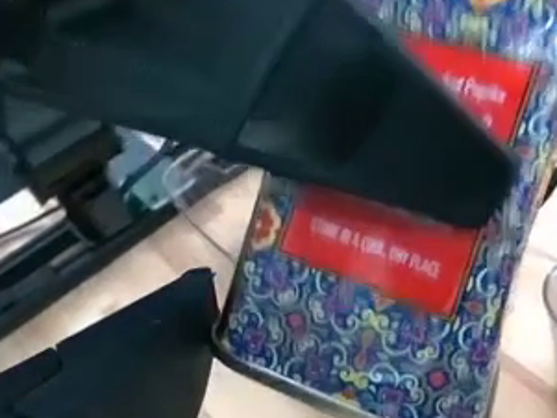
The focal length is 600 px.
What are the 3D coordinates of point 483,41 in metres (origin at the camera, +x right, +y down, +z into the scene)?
(0.028, -0.023, 0.079)

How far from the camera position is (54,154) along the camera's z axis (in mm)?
494

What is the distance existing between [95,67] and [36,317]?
529 mm

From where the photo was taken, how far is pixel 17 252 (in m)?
0.60

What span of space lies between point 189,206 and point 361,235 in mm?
534

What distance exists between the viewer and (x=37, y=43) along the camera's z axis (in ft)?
0.30

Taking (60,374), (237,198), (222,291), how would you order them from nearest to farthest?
(60,374) < (222,291) < (237,198)

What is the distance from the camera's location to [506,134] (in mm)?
79

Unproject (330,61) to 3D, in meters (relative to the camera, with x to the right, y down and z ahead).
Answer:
(0.007, -0.019, 0.078)

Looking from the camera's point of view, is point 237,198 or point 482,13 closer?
point 482,13

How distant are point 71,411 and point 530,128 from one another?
65 mm

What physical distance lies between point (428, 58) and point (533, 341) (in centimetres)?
38.4

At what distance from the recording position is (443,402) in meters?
0.08

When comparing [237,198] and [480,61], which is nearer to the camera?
[480,61]

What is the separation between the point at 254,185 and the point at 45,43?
0.52 meters

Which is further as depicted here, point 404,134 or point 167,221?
point 167,221

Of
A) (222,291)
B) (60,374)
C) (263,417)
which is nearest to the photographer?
(60,374)

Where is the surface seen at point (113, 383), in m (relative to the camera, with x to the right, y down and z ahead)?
(-0.019, 0.020, 0.074)

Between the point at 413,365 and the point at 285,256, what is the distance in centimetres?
2.4

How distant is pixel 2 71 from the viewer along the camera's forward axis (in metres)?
0.09

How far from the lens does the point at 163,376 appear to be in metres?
0.09

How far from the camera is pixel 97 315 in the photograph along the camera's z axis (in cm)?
55.1

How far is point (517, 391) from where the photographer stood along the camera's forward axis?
15.39 inches
